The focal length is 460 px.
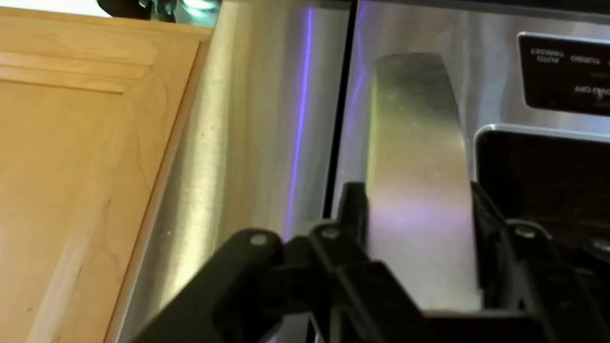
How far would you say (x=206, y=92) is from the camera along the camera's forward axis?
9.48 inches

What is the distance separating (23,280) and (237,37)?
0.198 m

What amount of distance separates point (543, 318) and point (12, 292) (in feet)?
0.997

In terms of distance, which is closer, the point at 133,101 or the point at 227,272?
the point at 227,272

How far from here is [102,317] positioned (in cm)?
27.5

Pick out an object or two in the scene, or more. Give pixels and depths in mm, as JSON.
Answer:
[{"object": "steel strip", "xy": [256, 135], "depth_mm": 228}]

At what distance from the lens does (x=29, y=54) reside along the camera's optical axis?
355mm

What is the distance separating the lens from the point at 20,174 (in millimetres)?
323

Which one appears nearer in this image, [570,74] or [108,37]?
[570,74]

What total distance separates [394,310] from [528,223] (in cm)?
6.7

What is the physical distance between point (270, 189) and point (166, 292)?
0.063 m

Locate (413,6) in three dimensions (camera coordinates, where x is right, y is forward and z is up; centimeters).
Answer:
(6.4, 26.7, 9.7)

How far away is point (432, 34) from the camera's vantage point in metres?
0.255

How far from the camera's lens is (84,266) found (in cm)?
29.0

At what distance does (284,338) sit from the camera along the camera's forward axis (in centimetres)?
18.3

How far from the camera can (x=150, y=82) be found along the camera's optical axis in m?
0.344

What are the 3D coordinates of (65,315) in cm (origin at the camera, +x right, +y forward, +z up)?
(-14.1, 27.8, -8.5)

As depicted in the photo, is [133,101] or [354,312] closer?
[354,312]
